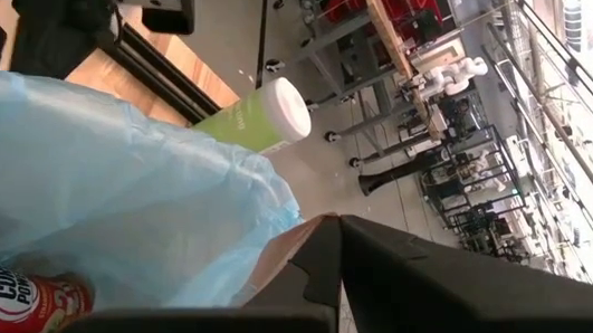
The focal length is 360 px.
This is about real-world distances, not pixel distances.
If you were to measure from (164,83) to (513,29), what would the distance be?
17.665ft

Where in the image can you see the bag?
[112,175]

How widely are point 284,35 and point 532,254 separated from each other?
483.0 centimetres

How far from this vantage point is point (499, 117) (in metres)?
5.072

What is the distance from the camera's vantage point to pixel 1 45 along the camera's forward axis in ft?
0.674

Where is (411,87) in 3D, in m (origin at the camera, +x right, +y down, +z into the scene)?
(1.063, -0.727, 3.309)

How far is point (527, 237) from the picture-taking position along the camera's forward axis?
17.435 ft

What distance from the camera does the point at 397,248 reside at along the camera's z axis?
0.072 m

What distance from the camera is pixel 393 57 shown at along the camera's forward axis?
9.786ft

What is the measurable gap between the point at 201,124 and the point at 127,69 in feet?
0.482

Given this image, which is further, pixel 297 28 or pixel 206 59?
pixel 297 28

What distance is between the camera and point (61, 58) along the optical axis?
7.77 inches

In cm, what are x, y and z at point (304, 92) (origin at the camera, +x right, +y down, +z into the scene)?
(7.7, -72.3, 351.9)

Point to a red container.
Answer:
[0,297]

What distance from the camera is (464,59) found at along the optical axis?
10.122 ft

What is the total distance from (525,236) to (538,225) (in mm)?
255

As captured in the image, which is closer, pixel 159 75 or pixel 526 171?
pixel 159 75

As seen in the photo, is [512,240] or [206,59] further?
[512,240]

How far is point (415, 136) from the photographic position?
12.005ft
